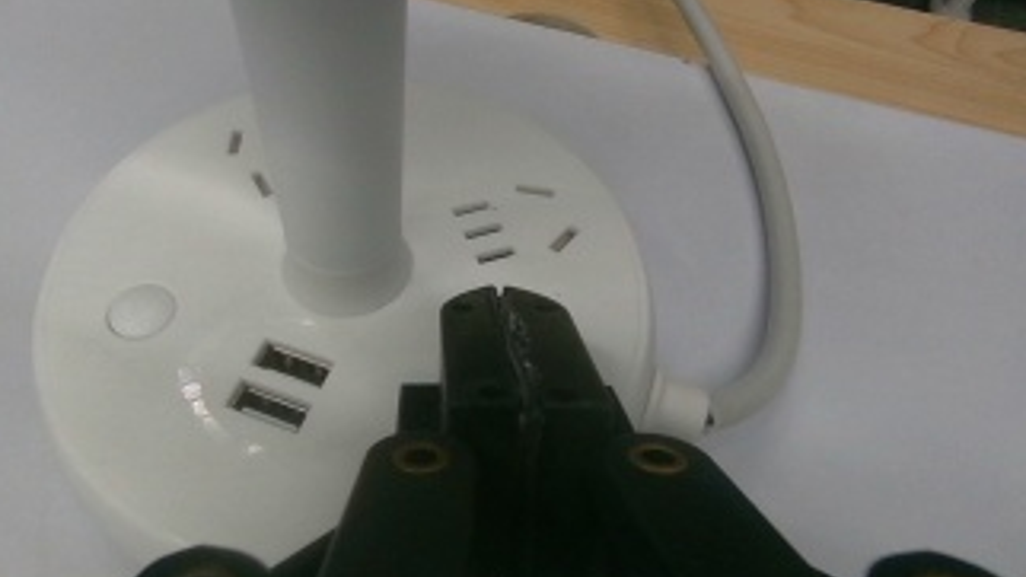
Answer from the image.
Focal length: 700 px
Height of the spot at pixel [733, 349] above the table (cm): 0.0
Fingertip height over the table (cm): 3.9
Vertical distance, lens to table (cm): 13.5
